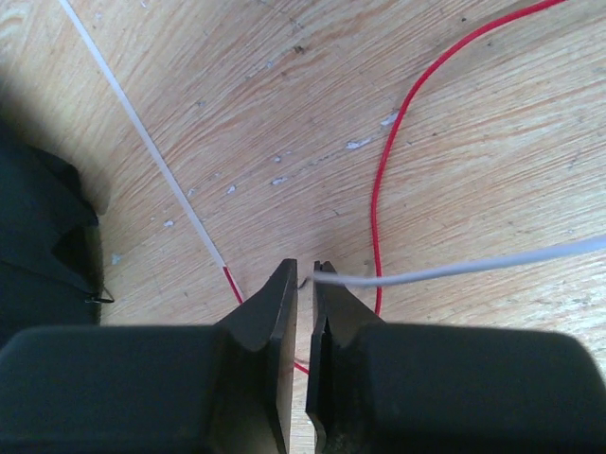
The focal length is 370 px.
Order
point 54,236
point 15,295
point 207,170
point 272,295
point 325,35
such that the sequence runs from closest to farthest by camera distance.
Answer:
point 272,295 → point 325,35 → point 207,170 → point 54,236 → point 15,295

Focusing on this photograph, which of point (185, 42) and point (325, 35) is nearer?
point (325, 35)

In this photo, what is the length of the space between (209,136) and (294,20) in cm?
6.2

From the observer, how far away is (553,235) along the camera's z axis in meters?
0.11

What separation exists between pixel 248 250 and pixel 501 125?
0.380 ft

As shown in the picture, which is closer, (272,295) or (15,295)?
(272,295)

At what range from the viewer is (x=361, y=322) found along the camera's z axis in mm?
83

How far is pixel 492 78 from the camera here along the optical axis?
0.10 m

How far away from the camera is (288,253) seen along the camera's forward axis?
6.48 inches

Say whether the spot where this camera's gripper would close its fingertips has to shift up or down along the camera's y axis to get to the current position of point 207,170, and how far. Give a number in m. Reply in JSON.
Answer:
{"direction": "up", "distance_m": 0.045}

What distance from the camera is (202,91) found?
159 millimetres

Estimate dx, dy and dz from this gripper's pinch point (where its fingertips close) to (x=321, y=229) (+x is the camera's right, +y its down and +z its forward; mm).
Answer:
(14, -17, 2)

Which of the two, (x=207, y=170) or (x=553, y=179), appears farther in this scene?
(x=207, y=170)

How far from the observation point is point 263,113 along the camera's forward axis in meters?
0.15

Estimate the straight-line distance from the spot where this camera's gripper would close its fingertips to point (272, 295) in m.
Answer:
0.05

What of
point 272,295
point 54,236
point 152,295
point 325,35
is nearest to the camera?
point 272,295

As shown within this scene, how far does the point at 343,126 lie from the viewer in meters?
0.13

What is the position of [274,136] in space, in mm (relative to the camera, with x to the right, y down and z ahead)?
(-12, -36, 148)

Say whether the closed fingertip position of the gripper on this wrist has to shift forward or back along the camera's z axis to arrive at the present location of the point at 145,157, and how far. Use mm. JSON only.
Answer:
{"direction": "forward", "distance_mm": 42}

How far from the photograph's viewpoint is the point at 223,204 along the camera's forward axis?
174 millimetres

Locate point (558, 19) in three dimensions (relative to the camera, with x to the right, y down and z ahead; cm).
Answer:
(6.5, -5.3, 9.3)

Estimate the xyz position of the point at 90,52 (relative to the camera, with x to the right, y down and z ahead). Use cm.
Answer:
(-10.8, -8.9, 18.6)

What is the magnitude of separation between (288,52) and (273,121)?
26mm

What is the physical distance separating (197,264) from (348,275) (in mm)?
89

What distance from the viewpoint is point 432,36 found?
109 mm

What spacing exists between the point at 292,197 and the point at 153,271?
0.12 metres
